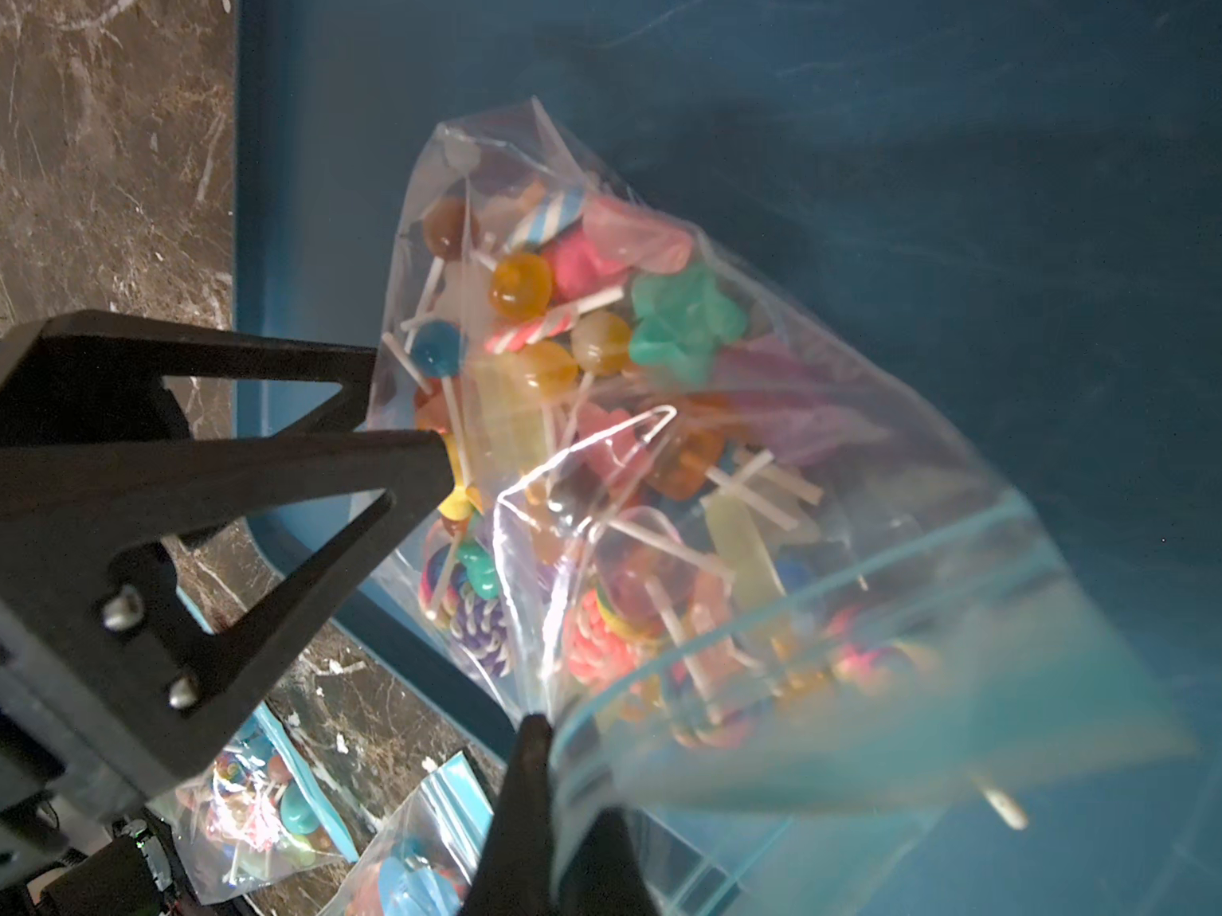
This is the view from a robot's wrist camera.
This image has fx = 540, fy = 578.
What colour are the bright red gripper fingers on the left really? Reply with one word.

Black

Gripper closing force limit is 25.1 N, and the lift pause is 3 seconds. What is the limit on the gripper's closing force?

25.1 N

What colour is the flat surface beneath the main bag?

The surface under the bag is dark blue.

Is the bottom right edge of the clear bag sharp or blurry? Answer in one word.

Blurry

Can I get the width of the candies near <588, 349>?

Around 12 mm.

